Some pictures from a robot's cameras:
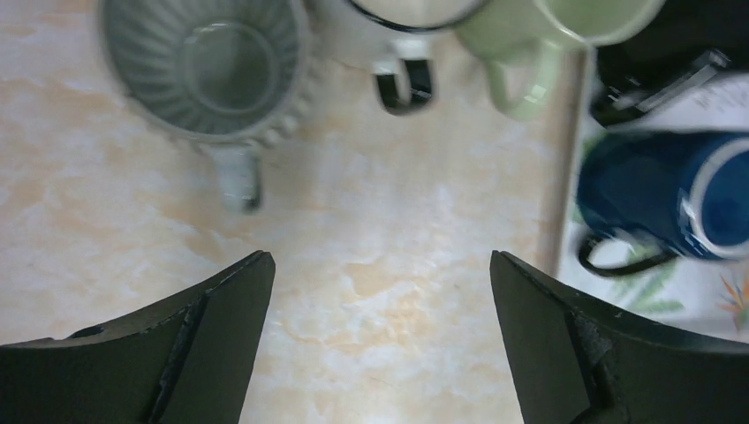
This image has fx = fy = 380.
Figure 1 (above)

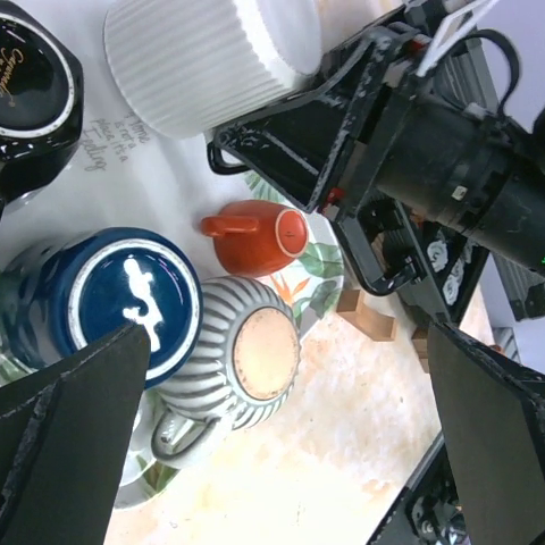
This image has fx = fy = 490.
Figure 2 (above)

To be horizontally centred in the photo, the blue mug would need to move right.
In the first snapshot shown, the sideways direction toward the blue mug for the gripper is right.
